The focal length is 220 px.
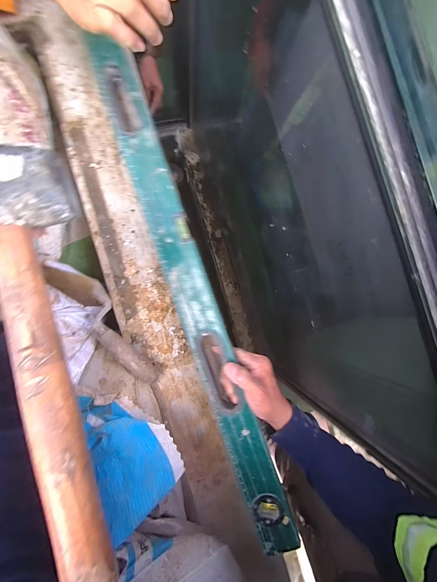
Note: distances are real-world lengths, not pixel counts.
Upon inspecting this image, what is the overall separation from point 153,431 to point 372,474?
12.68 inches

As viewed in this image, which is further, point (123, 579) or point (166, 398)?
point (166, 398)

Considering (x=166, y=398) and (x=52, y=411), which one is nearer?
(x=52, y=411)

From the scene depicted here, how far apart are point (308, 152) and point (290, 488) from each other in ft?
3.516

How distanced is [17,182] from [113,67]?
0.355 meters

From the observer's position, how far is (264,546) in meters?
0.319

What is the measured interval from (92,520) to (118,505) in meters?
0.162

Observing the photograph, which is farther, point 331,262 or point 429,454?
point 331,262

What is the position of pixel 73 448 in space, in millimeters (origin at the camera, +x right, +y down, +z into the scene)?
(-103, 112, 155)

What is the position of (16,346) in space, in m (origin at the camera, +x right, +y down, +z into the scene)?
(-0.143, 0.039, 0.154)

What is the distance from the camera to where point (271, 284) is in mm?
1072

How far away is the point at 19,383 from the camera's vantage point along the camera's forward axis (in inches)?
5.99

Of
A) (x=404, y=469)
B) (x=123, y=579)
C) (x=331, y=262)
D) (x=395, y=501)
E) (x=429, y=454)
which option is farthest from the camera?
(x=331, y=262)

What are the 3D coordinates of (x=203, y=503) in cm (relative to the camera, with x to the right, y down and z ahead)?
(-2.5, 36.7, 37.6)

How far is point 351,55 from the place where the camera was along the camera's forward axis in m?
0.264

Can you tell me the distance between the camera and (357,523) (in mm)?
302

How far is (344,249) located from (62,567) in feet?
2.807

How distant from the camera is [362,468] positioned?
319 millimetres

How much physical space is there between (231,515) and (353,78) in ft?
2.220

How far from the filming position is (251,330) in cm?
117.5

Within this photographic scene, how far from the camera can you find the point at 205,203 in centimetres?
117.4

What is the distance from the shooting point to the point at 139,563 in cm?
24.4

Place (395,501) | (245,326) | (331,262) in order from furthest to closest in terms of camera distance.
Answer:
(245,326), (331,262), (395,501)
